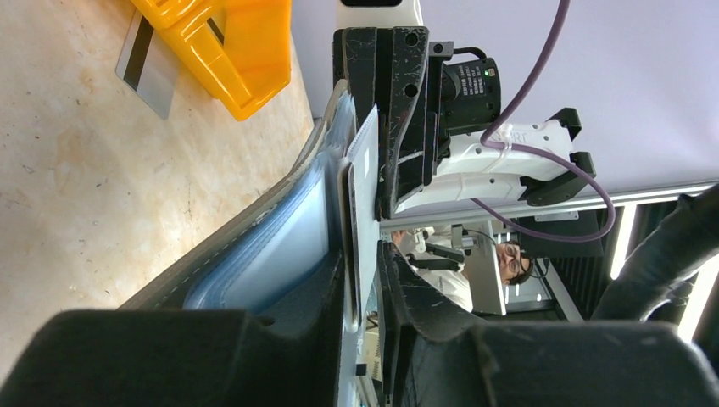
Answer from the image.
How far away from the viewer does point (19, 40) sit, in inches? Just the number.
7.4
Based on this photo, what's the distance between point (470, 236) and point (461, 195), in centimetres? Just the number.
67.9
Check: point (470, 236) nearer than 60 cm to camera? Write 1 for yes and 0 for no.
0
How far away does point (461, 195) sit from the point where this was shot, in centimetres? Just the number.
51.9
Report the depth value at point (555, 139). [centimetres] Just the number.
43.7
